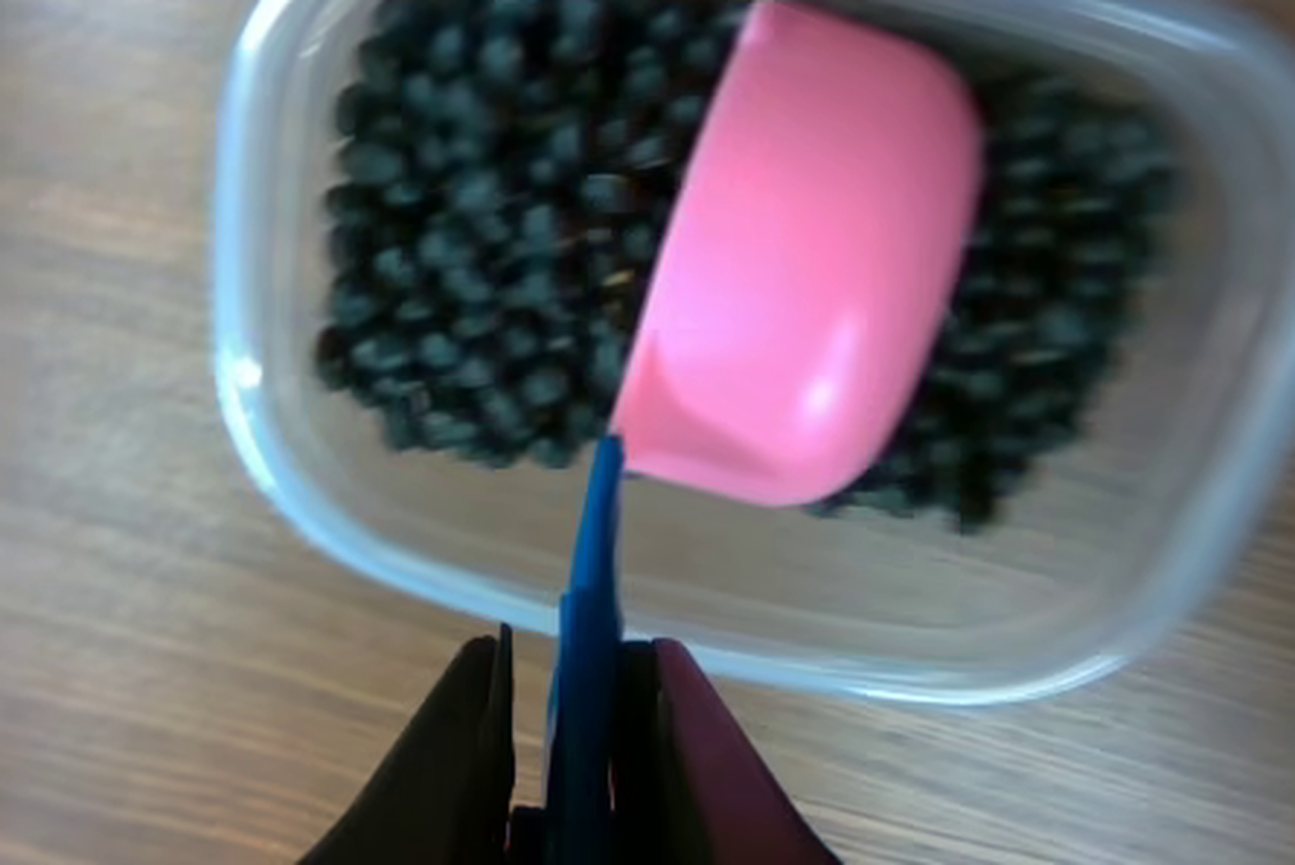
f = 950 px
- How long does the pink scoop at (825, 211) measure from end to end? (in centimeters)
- 8 cm
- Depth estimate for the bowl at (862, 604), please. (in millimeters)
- 237 mm
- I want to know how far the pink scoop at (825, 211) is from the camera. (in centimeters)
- 14 cm
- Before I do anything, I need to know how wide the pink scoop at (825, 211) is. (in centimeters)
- 5 cm
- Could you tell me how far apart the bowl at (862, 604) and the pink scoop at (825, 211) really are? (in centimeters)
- 13 cm
